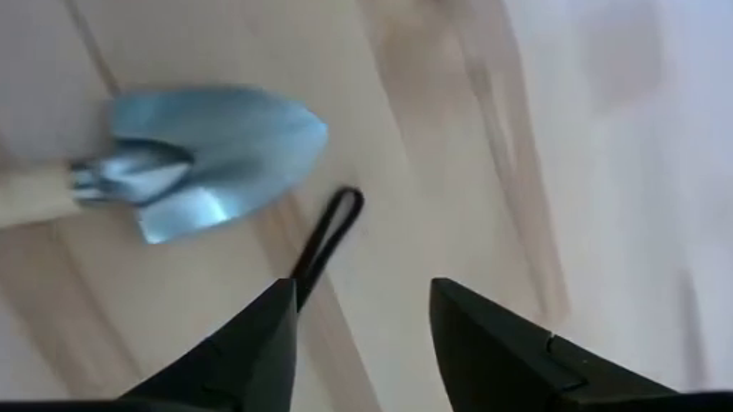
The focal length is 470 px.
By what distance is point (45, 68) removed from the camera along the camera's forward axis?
0.132 metres

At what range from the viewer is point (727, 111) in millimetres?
235

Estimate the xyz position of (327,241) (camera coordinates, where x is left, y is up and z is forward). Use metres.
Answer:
(0.015, -0.013, 0.173)

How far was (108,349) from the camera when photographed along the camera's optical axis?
150 millimetres

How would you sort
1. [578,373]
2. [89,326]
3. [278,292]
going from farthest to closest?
[89,326], [278,292], [578,373]

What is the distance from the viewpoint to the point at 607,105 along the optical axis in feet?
0.686

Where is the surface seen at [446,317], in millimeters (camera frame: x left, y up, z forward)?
(-16, -23, 95)

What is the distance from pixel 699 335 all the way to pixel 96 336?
288 mm

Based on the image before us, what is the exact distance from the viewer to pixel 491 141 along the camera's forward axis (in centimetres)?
19.1

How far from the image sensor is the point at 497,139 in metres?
0.192

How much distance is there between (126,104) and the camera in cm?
14.1

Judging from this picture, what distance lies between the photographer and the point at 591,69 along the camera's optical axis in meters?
0.203

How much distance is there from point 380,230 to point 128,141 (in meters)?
0.093

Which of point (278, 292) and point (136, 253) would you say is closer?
point (278, 292)

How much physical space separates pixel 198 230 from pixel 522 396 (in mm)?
120

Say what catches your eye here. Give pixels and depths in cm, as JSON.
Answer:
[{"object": "silver-bladed trowel", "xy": [210, 155], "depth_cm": 15.3}]

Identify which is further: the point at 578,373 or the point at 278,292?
the point at 278,292

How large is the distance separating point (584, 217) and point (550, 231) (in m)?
0.019
